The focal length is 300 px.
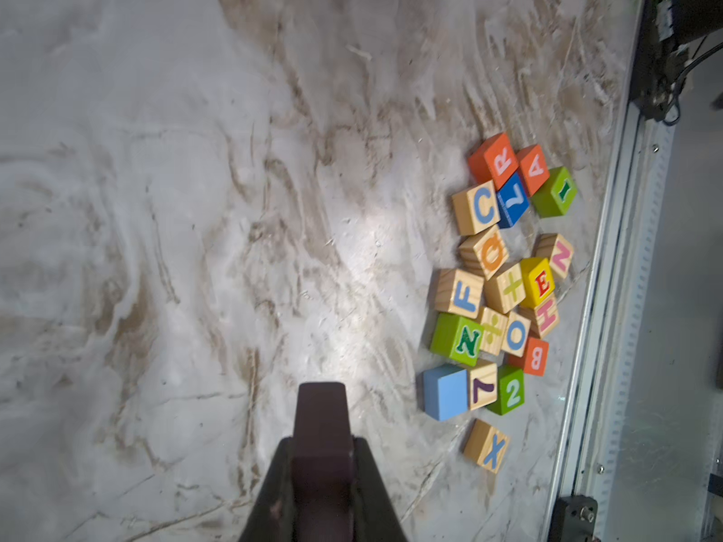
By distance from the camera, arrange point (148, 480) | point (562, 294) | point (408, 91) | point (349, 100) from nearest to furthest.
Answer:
point (148, 480), point (349, 100), point (408, 91), point (562, 294)

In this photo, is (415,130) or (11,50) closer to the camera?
(11,50)

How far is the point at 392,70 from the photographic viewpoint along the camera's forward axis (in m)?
0.207

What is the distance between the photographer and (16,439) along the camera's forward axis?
108 mm

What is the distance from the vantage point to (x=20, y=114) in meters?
0.109

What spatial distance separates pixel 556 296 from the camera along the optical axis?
1.051ft

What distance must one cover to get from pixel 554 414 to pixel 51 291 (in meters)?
0.407

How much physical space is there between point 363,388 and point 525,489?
0.225 metres

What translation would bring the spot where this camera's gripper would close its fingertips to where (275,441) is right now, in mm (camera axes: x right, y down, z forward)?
(-40, 39, 76)

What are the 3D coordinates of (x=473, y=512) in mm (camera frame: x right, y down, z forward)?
(93, 193, 266)

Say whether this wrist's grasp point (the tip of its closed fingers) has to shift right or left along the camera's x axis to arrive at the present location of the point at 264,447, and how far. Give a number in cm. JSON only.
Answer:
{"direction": "left", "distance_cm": 4.5}

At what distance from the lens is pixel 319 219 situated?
0.181 meters

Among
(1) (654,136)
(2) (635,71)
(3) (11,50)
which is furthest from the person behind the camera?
(1) (654,136)

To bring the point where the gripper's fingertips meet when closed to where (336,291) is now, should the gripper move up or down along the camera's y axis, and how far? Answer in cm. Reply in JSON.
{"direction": "up", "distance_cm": 4.1}

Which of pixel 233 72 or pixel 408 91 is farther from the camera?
pixel 408 91

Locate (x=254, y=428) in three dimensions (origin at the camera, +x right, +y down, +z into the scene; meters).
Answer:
(-0.061, 0.083, 0.162)

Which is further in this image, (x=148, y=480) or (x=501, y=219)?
(x=501, y=219)

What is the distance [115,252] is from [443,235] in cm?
20.3

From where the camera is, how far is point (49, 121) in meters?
0.114

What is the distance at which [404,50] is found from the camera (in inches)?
8.33

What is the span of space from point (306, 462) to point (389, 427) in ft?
0.518

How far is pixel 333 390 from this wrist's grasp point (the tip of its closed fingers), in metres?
0.018

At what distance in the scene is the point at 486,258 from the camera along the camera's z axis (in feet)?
0.787

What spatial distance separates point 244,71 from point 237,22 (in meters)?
0.022

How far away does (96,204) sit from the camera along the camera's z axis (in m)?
0.122

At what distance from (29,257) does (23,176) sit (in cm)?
3.1

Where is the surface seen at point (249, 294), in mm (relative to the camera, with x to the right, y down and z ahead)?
(-62, 12, 159)
